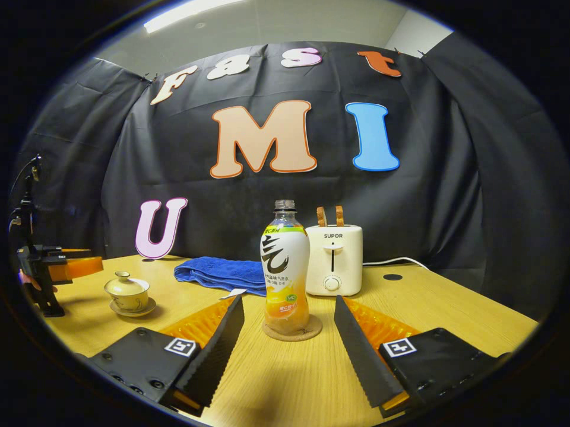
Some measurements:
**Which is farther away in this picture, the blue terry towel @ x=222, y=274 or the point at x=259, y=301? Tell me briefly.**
Farther: the blue terry towel @ x=222, y=274

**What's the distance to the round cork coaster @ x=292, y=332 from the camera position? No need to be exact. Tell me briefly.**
It's 22 cm away.

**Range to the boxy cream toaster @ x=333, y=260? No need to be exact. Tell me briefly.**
The boxy cream toaster @ x=333, y=260 sits about 34 cm away.

